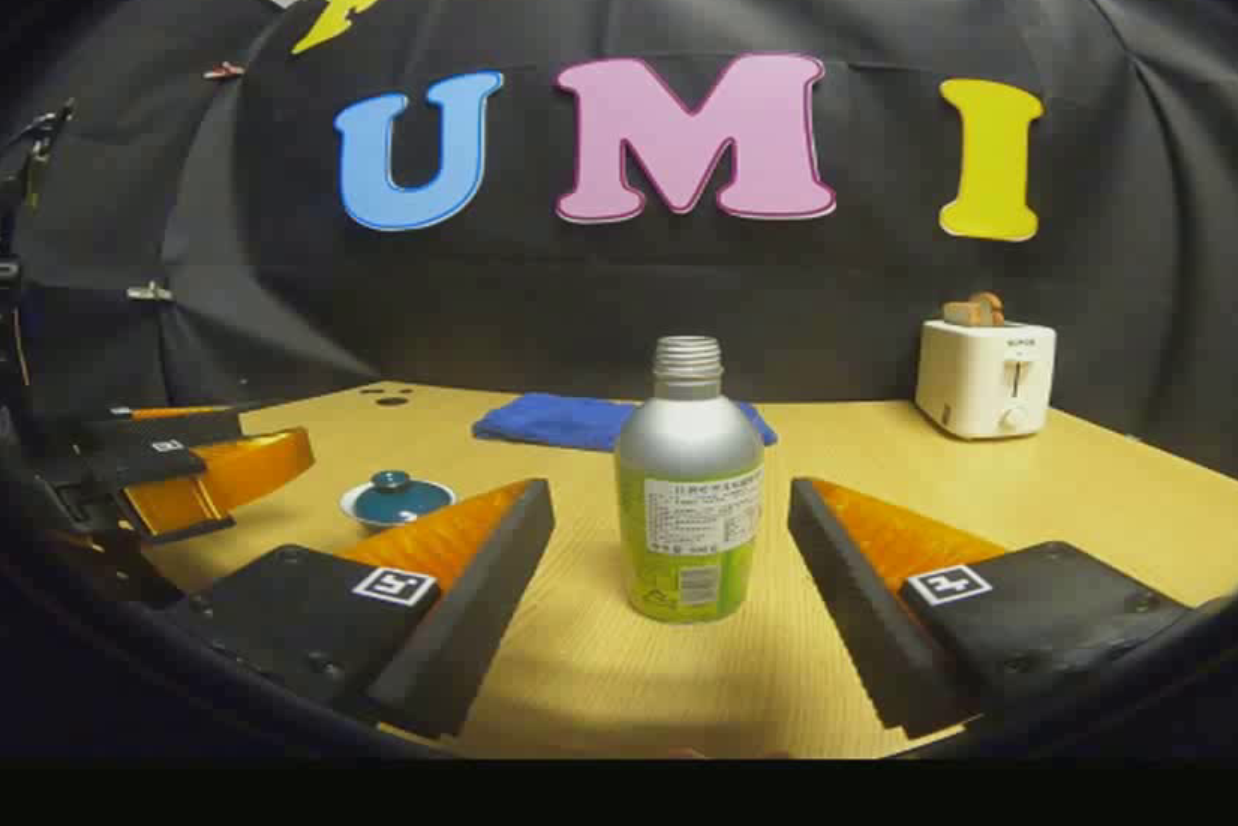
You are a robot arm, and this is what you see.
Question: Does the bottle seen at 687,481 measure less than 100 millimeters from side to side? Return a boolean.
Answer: True

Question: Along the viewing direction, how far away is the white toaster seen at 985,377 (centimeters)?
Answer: 45.6 centimeters

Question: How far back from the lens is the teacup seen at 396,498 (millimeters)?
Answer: 278 millimeters

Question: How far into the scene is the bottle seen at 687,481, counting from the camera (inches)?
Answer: 7.7 inches

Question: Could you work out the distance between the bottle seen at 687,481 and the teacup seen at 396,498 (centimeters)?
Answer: 20.7 centimeters

